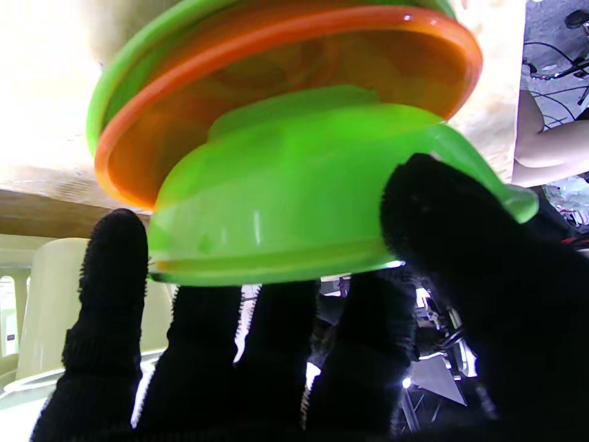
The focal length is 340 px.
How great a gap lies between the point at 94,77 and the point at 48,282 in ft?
0.51

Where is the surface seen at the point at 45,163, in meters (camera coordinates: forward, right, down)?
(0.234, -0.190, -0.044)

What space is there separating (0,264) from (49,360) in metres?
0.10

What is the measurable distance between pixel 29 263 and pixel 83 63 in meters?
0.19

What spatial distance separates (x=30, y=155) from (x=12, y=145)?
16 mm

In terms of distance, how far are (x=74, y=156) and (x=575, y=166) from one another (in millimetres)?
1765

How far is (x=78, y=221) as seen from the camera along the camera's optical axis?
0.35 m

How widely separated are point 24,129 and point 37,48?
73mm

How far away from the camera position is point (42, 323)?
21.3cm

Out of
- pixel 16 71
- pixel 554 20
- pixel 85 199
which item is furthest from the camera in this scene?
pixel 554 20

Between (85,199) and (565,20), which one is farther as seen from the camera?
(565,20)

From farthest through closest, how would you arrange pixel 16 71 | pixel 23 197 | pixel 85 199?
1. pixel 85 199
2. pixel 23 197
3. pixel 16 71

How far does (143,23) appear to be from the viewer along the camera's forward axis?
0.503 ft

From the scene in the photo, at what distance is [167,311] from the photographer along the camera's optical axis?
0.909ft

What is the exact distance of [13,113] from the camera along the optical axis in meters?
0.18

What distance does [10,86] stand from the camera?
6.33 inches

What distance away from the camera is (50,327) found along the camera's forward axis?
21.2 cm

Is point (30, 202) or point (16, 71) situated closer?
point (16, 71)

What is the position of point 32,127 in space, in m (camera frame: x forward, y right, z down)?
(0.195, -0.168, -0.060)

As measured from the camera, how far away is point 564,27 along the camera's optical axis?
4.392 feet

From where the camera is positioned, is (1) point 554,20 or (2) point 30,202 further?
(1) point 554,20

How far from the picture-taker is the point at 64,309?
22.0 cm

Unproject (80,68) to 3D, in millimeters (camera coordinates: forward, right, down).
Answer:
(165, -114, -82)
